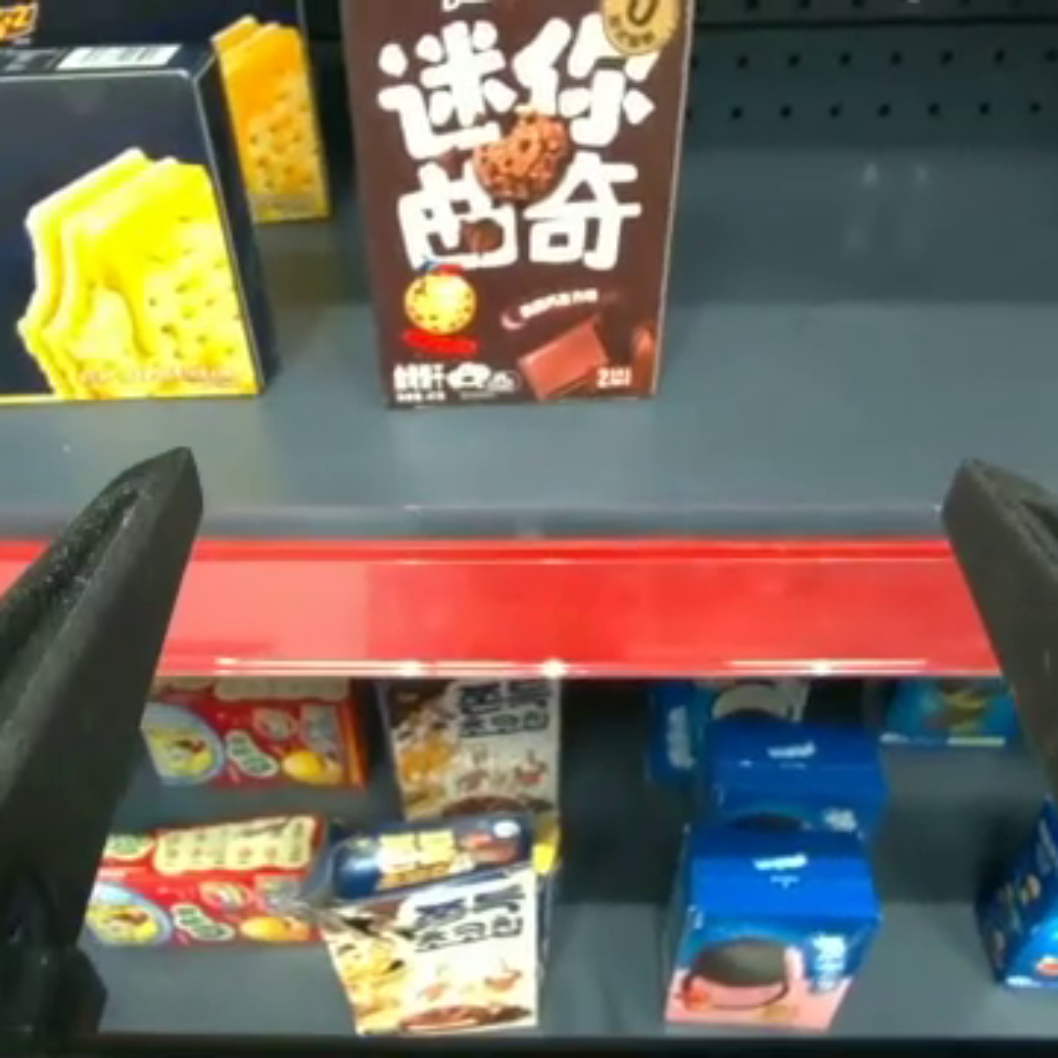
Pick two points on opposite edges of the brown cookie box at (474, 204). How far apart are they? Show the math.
Real size: about 8.8 cm
Endpoints: (360, 204), (671, 204)
Apparent size = 671 - 360 = 311 px
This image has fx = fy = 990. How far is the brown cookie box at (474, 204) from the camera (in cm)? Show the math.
Depth = focal length * real size / apparent size = 990 * 8.8 / 311 = 28.0 cm
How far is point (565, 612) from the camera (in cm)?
28.2
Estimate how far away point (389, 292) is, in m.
0.29
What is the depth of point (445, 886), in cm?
46.3
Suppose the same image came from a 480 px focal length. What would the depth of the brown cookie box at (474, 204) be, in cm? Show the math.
Depth = focal length * real size / apparent size = 480 * 8.8 / 311 = 13.6 cm
